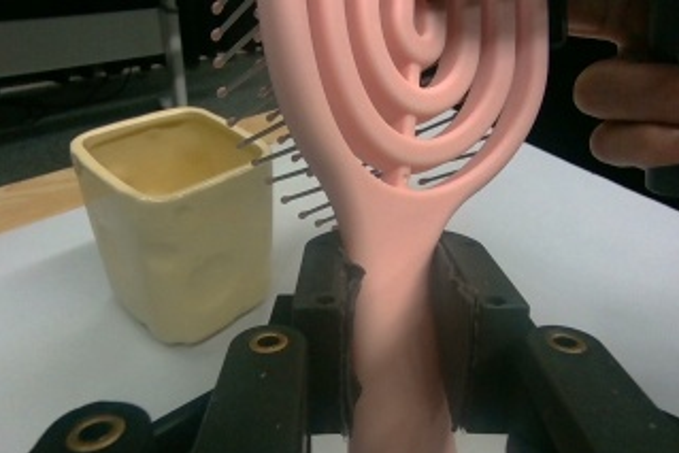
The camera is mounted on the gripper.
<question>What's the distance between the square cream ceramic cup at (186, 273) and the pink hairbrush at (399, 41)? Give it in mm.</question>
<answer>181 mm</answer>
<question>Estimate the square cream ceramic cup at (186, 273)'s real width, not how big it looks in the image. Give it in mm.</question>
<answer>102 mm</answer>
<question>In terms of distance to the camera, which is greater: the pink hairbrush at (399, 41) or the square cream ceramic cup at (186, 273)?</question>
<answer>The square cream ceramic cup</answer>
